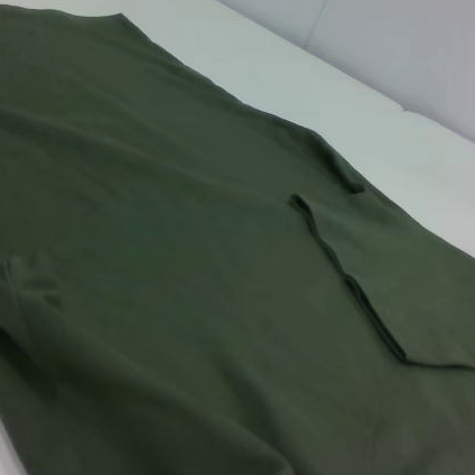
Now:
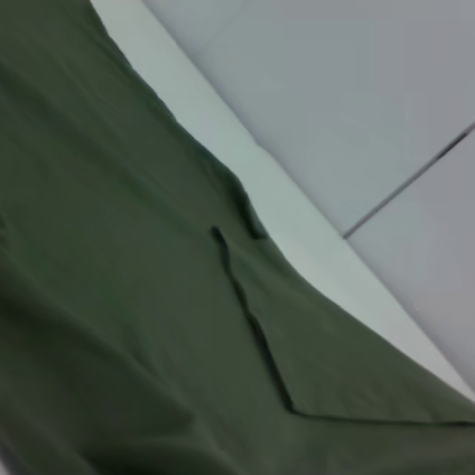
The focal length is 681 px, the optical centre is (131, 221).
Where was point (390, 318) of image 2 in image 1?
out of view
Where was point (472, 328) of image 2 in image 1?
out of view
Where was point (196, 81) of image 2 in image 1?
[317, 69]
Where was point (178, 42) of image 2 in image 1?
[283, 34]
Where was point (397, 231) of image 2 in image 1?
out of view
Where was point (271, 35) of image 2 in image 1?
out of view
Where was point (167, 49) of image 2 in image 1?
[275, 49]
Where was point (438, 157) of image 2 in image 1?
out of view
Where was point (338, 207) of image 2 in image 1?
out of view
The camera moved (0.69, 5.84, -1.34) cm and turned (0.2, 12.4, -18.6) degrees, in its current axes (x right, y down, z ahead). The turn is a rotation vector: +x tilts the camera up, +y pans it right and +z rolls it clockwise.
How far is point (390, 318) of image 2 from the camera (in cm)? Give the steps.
In image 1: out of view, so can't triangulate
Depth by eye ≈ 80.4 cm
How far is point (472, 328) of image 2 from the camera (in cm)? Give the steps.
In image 1: out of view, so can't triangulate
Depth by eye ≈ 84.5 cm
